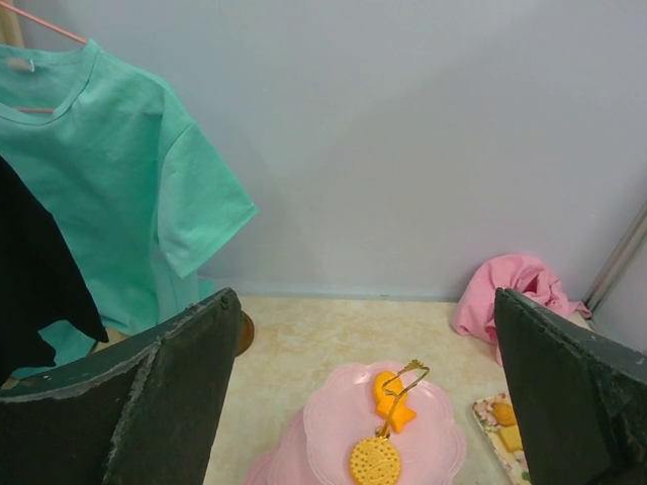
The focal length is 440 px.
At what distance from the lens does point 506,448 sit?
24.80 inches

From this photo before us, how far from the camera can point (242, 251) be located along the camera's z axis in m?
0.82

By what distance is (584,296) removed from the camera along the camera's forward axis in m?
0.96

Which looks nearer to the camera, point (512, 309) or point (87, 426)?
point (87, 426)

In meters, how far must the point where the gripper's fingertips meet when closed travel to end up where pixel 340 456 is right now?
0.30

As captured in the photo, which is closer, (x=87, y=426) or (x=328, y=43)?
(x=87, y=426)

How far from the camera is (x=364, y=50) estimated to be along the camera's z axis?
62.9 cm

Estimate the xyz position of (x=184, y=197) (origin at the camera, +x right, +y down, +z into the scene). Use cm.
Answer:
(-15.3, -5.0, 50.4)

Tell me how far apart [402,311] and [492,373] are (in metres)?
0.20

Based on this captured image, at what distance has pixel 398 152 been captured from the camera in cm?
72.6

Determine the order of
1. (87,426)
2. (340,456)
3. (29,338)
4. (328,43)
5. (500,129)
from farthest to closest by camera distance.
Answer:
(500,129) > (328,43) > (29,338) > (340,456) > (87,426)

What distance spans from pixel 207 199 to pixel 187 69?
0.23 m

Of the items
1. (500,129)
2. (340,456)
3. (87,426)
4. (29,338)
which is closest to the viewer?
(87,426)

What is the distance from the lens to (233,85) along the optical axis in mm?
653

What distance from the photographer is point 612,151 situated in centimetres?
74.3

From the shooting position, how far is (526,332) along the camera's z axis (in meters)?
0.11

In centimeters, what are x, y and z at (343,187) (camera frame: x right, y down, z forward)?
(3.6, -9.5, 75.9)

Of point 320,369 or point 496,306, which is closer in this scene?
point 496,306

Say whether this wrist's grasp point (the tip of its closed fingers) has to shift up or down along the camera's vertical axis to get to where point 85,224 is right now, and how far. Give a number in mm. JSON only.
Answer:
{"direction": "up", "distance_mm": 43}

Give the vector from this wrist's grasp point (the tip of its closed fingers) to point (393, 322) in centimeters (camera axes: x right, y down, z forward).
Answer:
(12.0, 13.4, 67.6)

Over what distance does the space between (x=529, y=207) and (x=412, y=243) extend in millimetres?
234

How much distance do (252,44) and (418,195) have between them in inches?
14.42

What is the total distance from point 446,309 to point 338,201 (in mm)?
319

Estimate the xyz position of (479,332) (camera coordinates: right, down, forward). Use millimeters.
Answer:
(297, 171, 801)

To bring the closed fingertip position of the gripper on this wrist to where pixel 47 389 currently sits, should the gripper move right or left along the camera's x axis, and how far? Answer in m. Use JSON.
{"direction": "left", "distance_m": 0.058}

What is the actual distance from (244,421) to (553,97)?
27.47 inches

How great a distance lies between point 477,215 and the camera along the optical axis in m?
0.81
